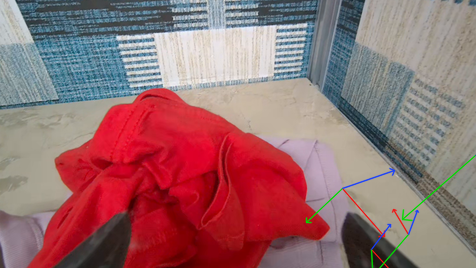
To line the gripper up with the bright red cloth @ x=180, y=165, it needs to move 4 cm to the left.
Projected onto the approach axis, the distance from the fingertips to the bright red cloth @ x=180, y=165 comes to 6 cm.
